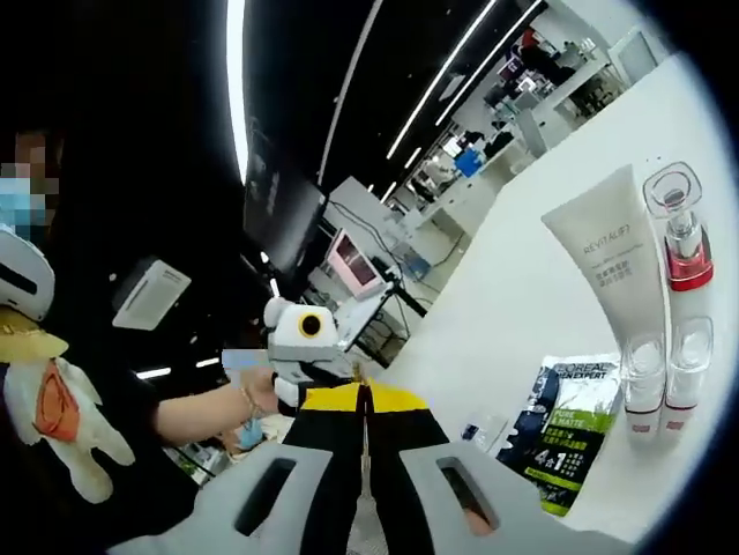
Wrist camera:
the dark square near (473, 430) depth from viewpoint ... 24.5cm.
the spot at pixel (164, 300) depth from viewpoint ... 223.8cm.
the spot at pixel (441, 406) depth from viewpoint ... 34.0cm.
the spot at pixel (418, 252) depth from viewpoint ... 373.2cm.
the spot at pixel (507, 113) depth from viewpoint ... 326.7cm.
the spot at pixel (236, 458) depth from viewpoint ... 51.6cm.
